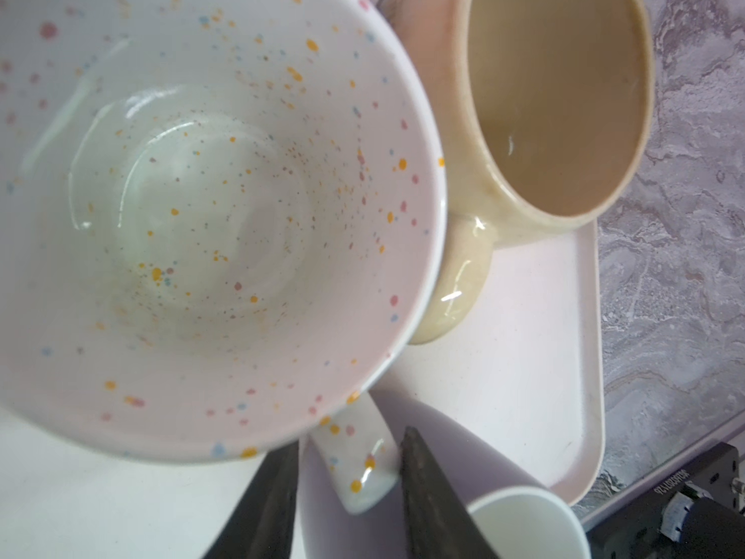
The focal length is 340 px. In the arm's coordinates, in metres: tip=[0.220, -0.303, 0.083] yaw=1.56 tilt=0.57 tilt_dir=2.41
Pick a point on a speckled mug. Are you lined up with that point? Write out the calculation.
Speckled mug: at (160, 169)
Going straight down, the gripper lands at: (347, 446)
Gap right in the image: about -0.049 m
Gap up in the image: about 0.078 m
Image right, in the arm's axes = (cos(yaw), sin(yaw)) = (cos(1.56), sin(1.56)) = (0.011, 1.000)
Image up, in the arm's axes = (-sin(yaw), cos(yaw)) = (-1.000, 0.011)
Move = gap right * image right + gap up * image up = -0.049 * (0.011, 1.000) + 0.078 * (-1.000, 0.011) = (-0.079, -0.048) m
Target = tip + move = (0.220, -0.303) + (-0.079, -0.048) = (0.141, -0.351) m
Length of the move = sqrt((-0.079)^2 + (-0.048)^2) = 0.092 m
Lined up (within 0.02 m)? 0.092 >= 0.02, so no
